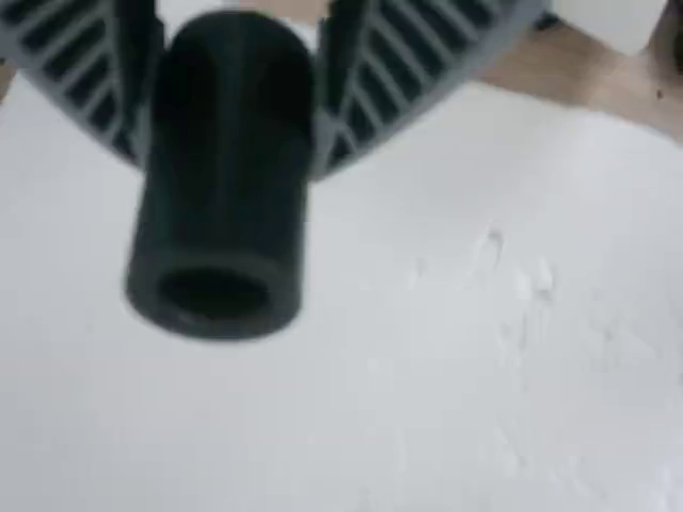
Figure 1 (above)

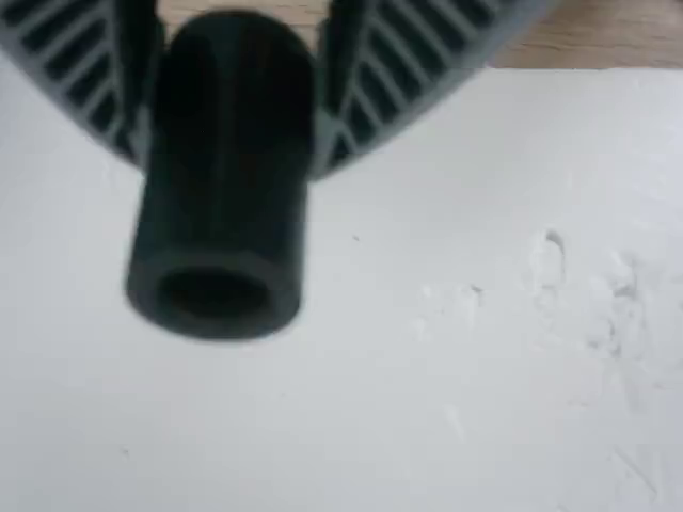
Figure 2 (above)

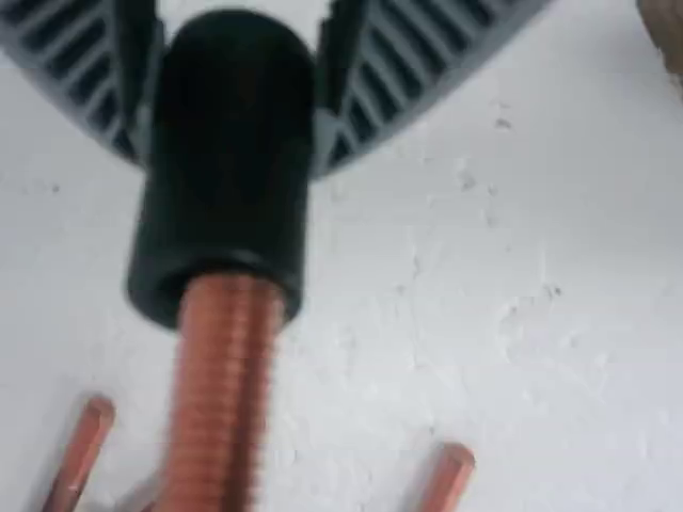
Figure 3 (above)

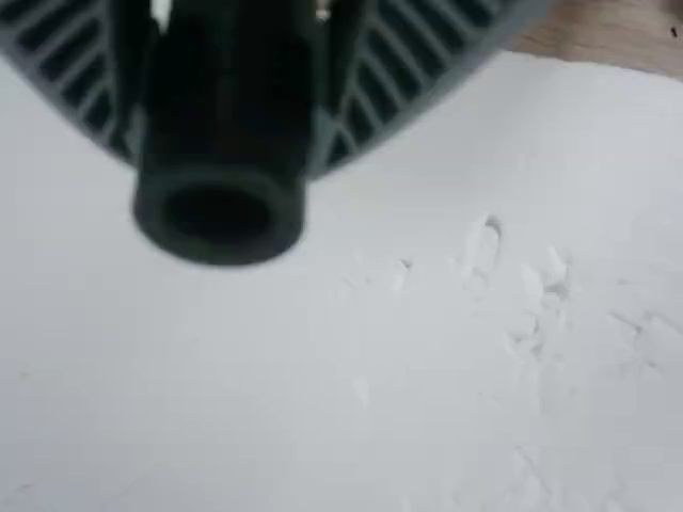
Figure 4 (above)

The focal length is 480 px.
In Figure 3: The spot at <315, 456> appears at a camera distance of 0.216 metres.
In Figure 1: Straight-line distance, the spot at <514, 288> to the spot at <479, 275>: 0.023 metres.
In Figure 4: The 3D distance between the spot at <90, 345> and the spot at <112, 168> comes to 0.079 metres.
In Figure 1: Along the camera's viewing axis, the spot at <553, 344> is 0.289 metres out.
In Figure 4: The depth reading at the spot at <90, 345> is 0.216 metres.
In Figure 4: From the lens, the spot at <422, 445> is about 0.240 metres away.
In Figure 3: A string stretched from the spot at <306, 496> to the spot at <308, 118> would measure 0.189 metres.
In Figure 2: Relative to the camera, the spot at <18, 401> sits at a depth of 0.219 metres.
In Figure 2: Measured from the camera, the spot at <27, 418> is 0.219 metres away.
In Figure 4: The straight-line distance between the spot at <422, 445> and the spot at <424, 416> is 0.014 metres.
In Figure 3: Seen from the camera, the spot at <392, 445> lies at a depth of 0.218 metres.
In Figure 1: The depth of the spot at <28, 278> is 0.247 metres.
